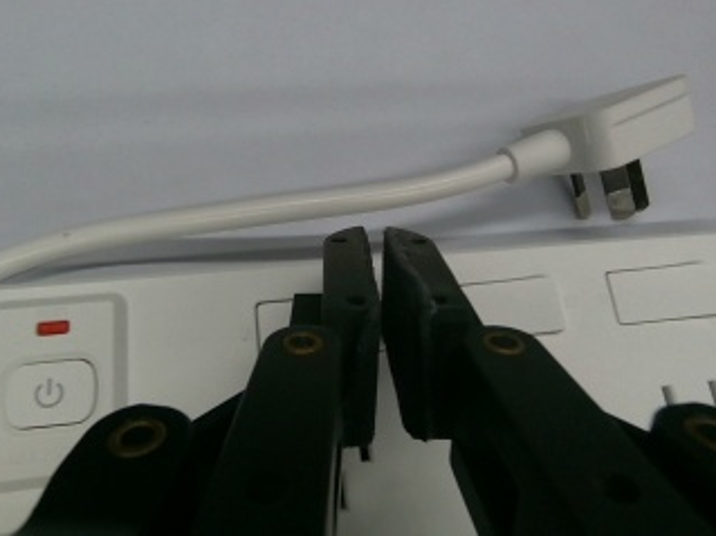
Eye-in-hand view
I'm wondering how far the power button near [52, 386] is from the power strip near [669, 317].
(A) 6.8 cm (B) 14.5 cm (C) 3.2 cm
Answer: (B) 14.5 cm
From this photo, how wide is the power button near [52, 386] in centimeters?
Answer: 1.2 cm.
I'd like the real length of the power button near [52, 386], please. Answer in centimeters.
Answer: 1.8 cm.
